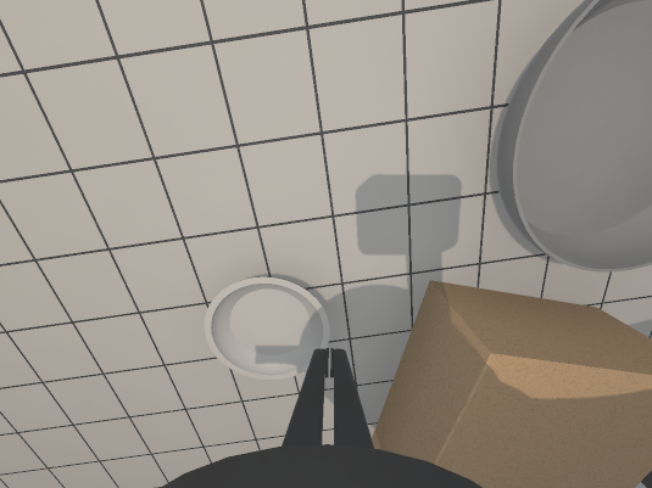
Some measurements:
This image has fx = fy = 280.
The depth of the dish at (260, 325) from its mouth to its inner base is 0.8 cm.
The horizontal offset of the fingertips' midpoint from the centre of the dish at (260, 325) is 3.4 cm.
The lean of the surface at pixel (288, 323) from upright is 90 deg.
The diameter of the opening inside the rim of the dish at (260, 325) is 6.2 cm.
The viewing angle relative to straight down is 19 deg.
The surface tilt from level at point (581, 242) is 52 deg.
